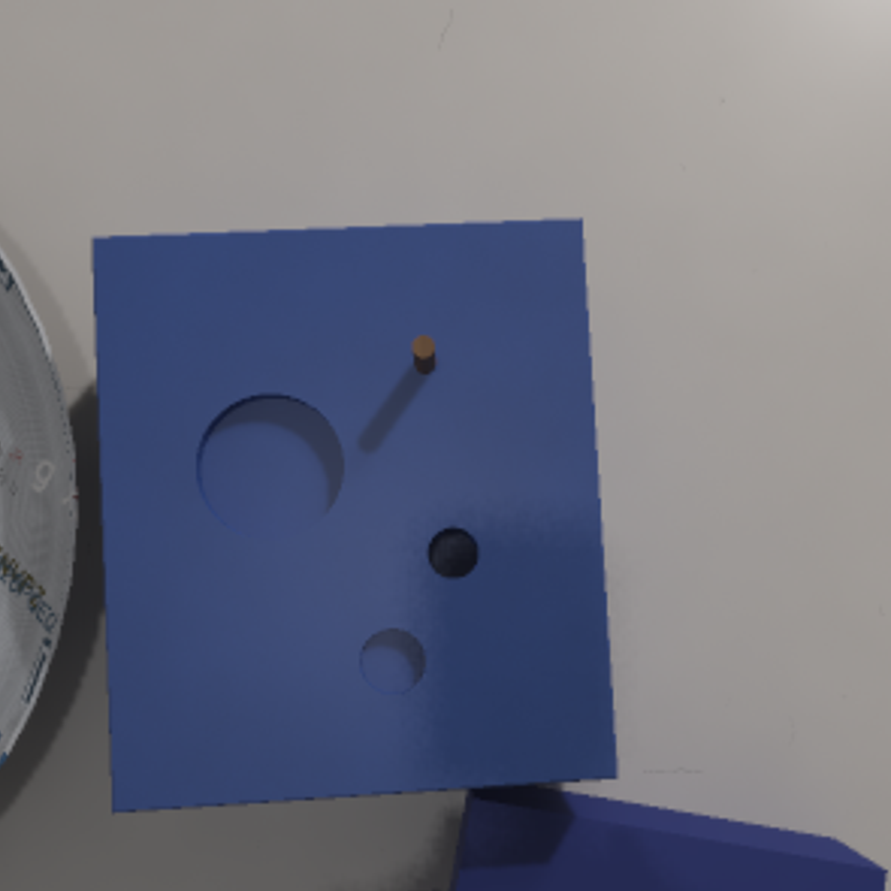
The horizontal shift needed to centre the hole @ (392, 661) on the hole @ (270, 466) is 46mm.
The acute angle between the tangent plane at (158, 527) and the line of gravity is 90 degrees.
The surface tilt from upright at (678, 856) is 90 degrees.
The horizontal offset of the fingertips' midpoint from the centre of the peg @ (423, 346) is 99mm.
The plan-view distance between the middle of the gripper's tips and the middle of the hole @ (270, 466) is 91mm.
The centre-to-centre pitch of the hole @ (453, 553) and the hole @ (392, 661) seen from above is 25mm.
